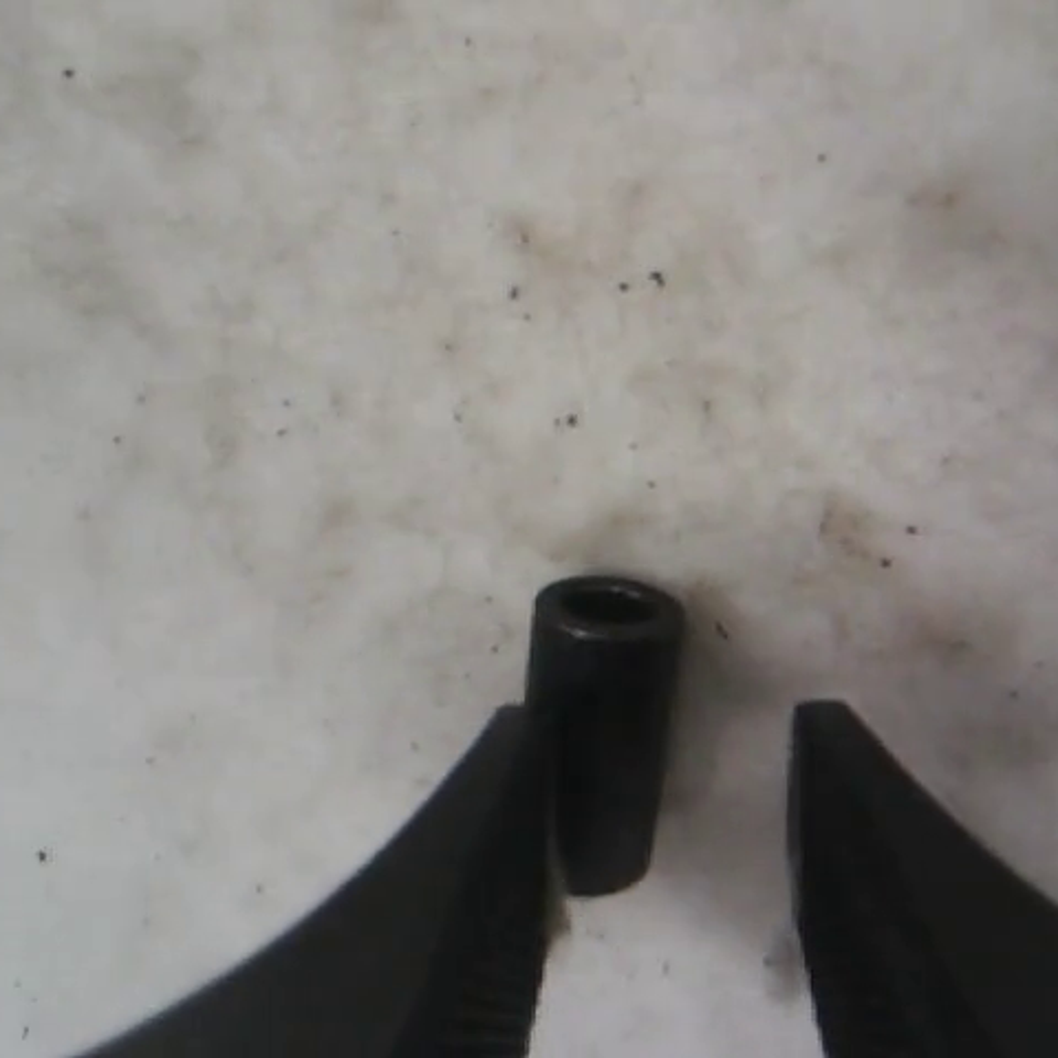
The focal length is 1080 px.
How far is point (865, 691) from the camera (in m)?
0.131
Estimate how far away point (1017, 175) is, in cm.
11.2
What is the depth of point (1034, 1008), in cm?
6.5
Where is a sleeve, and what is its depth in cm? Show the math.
Location: (605, 730)
Edges: (576, 896), (615, 576)
Size in the image = sqrt((615 - 576)^2 + (896 - 576)^2) = 322 px
Physical size: about 3.7 cm
Depth = focal length * physical size / size in the image = 1080 * 3.7 / 322 = 12.4 cm
